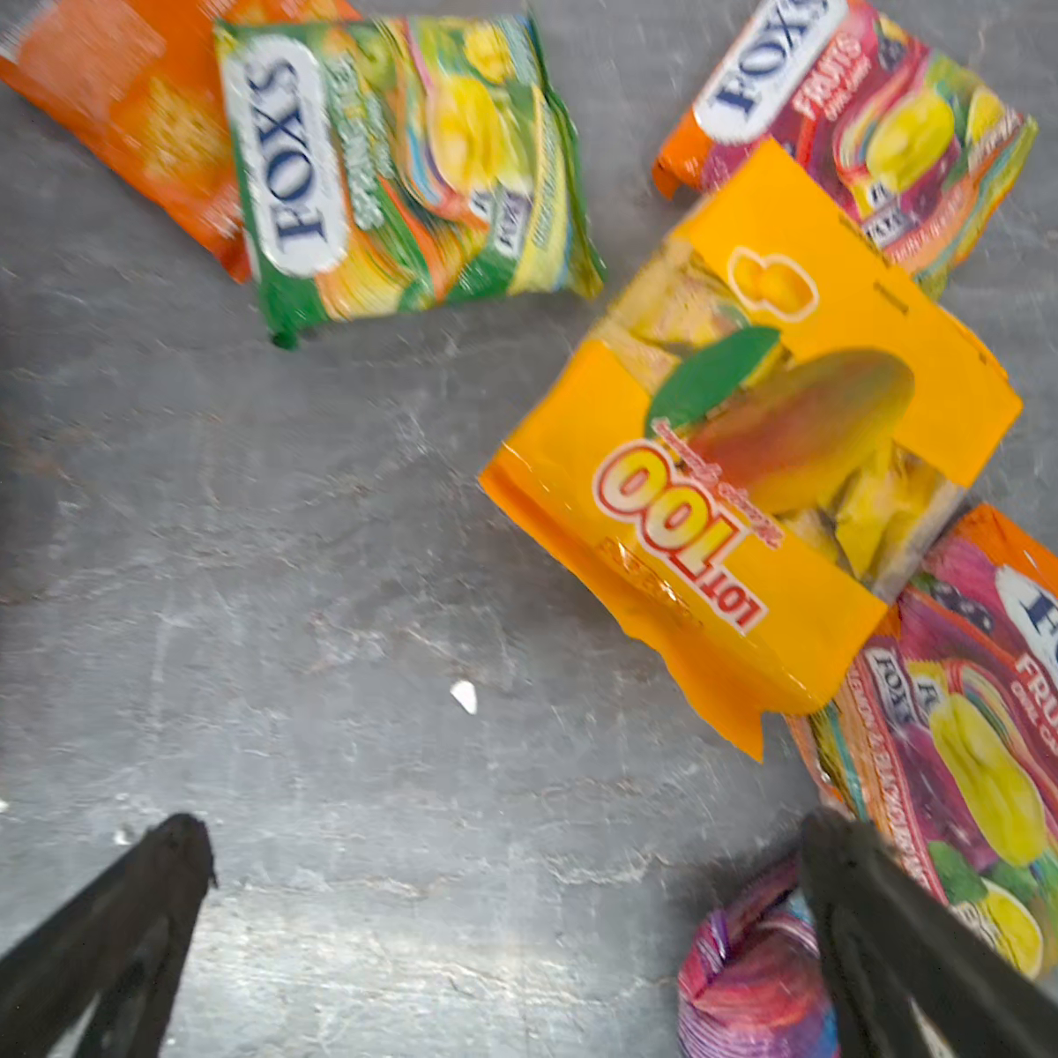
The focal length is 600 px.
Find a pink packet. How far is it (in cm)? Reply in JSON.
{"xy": [869, 137], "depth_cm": 26.0}
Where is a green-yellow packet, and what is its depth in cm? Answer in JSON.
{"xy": [410, 166], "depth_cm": 24.2}
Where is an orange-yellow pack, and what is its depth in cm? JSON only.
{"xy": [756, 432], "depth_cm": 20.9}
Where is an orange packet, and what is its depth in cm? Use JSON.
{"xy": [125, 100], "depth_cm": 25.0}
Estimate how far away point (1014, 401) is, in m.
0.213
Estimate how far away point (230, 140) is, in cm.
26.1
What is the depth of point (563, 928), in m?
0.229
